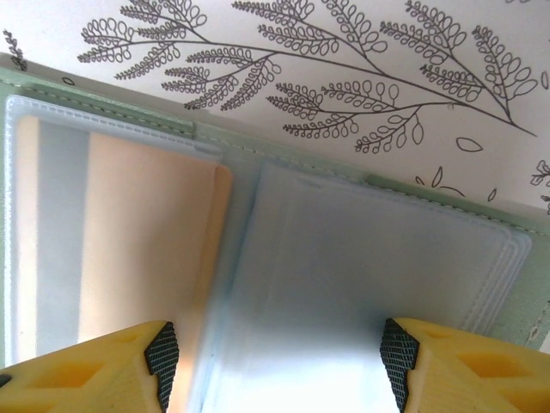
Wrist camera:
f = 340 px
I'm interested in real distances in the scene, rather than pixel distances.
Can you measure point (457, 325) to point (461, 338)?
I'd say 0.7 inches.
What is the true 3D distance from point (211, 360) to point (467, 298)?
Looks like 2.9 inches.
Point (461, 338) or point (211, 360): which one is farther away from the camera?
The more distant is point (211, 360).
